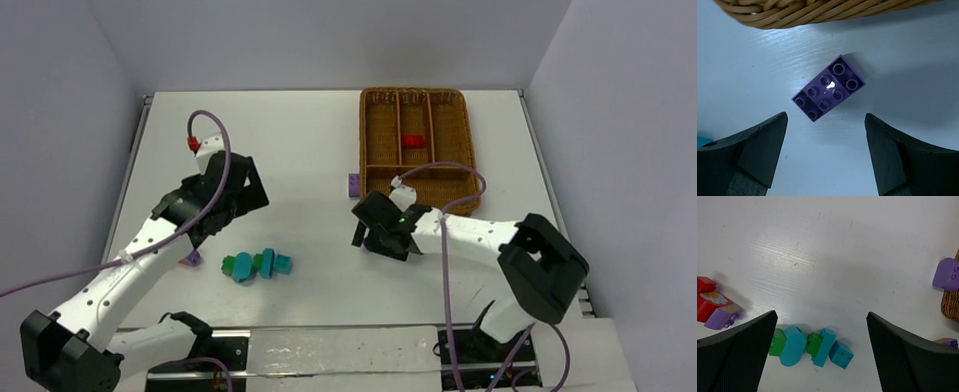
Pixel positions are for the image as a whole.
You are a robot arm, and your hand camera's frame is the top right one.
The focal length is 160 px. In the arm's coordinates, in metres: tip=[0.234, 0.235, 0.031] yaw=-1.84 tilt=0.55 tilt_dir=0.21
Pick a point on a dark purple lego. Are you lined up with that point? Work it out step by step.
Dark purple lego: pixel (828, 87)
Where the gripper would land: (825, 117)
Gap right in the picture ≈ 0.002 m
Gap up in the picture ≈ 0.029 m
Picture right, in the arm's axes = (cos(yaw), sin(yaw)) = (cos(-1.84), sin(-1.84)) = (-0.266, -0.964)
Picture up, in the arm's axes = (-sin(yaw), cos(yaw)) = (0.964, -0.266)
Move = gap right * picture right + gap up * picture up = 0.002 * (-0.266, -0.964) + 0.029 * (0.964, -0.266) = (0.027, -0.010) m
Target = tip + move = (0.234, 0.235) + (0.027, -0.010) = (0.261, 0.225) m
Distance to move = sqrt(0.027^2 + (-0.010)^2) = 0.029 m
Lined up (within 0.02 m)? 0.029 >= 0.02, so no
